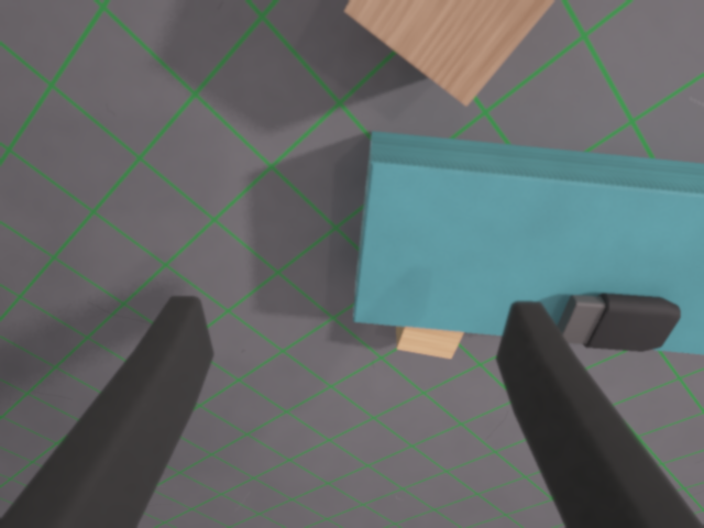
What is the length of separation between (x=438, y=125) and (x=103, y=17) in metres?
0.118

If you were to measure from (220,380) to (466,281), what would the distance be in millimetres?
157

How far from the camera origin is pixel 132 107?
0.165 metres

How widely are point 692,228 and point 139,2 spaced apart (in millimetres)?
196

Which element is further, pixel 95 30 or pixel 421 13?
pixel 95 30

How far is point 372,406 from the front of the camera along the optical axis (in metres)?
0.261

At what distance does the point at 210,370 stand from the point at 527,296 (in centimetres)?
17.1

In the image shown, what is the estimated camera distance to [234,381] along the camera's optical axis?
253 mm

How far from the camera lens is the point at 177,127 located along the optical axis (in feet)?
0.553

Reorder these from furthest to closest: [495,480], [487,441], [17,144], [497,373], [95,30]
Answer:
[495,480], [487,441], [497,373], [17,144], [95,30]

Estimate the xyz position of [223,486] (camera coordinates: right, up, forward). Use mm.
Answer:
(-92, -160, 322)

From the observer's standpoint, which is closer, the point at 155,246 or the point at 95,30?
the point at 95,30

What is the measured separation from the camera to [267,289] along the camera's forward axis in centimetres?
21.3

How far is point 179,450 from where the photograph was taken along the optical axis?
29.7 centimetres

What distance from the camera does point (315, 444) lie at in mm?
286

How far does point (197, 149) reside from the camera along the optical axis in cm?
17.3

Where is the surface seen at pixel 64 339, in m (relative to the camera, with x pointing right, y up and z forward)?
(-0.153, -0.040, 0.240)

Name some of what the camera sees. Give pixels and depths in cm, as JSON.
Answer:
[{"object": "box", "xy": [524, 233], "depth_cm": 15.4}, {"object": "plug", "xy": [618, 321], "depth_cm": 16.3}]
